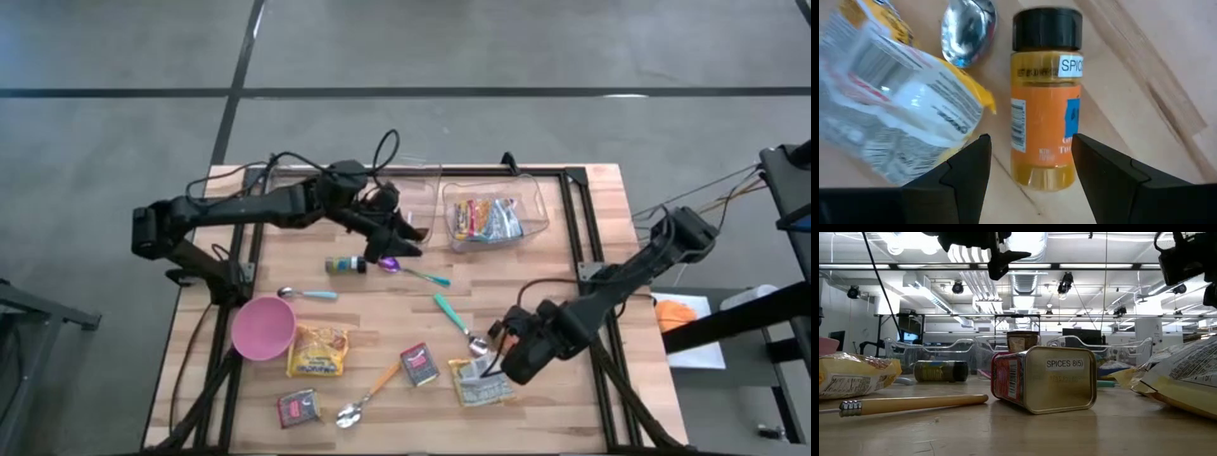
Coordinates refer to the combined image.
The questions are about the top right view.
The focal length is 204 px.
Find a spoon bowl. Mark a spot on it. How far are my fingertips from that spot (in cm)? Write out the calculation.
Where the fingertips would meet: at (1036, 145), depth ≈ 10.9 cm
Spoon bowl: at (968, 28), depth ≈ 13.7 cm
Ahead = object depth - fingertip depth = 13.7 - 10.9 = 2.8 cm
Right of the fingertips ≈ -4.3 cm
Down from the fingertips ≈ -7.4 cm
Straight-line distance = sqrt(ahead^2 + right^2 + down^2) = sqrt(2.8^2 + (-4.3)^2 + (-7.4)^2) = 9.0 cm
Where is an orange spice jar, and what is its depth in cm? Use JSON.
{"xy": [1046, 99], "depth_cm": 11.7}
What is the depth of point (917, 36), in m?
0.159
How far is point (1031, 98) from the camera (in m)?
0.119
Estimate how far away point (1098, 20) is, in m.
0.149
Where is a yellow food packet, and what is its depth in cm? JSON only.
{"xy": [893, 112], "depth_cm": 12.1}
